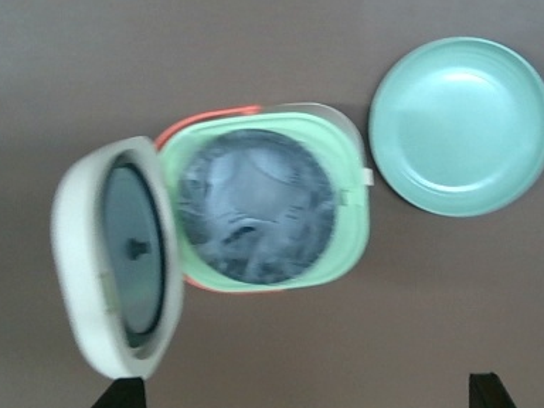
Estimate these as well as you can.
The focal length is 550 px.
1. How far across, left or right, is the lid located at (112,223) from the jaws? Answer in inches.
left by 6.3 in
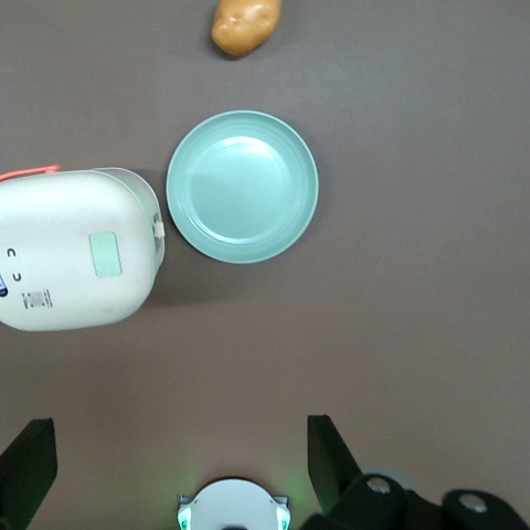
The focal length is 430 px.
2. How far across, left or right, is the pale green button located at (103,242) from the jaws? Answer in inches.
left by 3.9 in
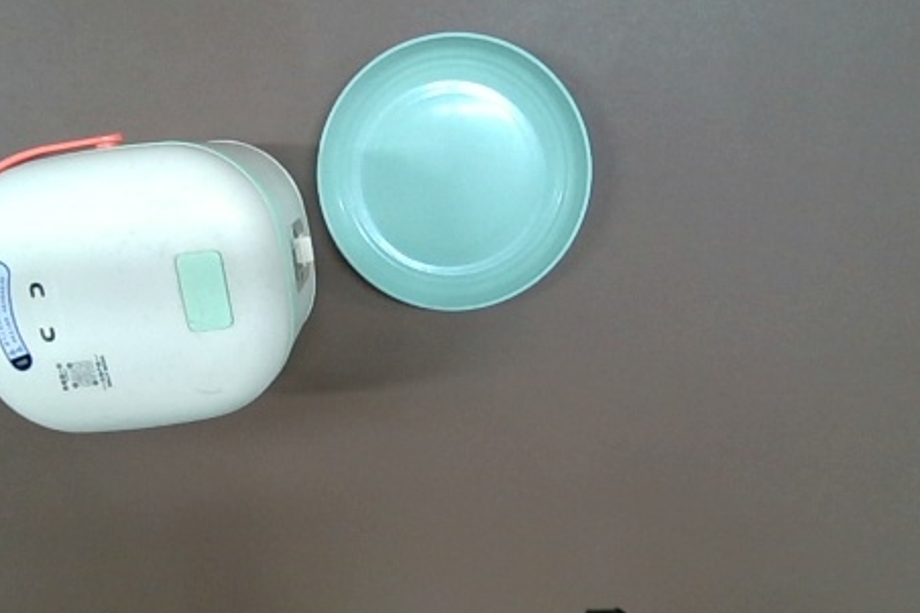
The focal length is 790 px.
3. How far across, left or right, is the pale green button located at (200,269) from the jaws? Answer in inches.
left by 4.2 in
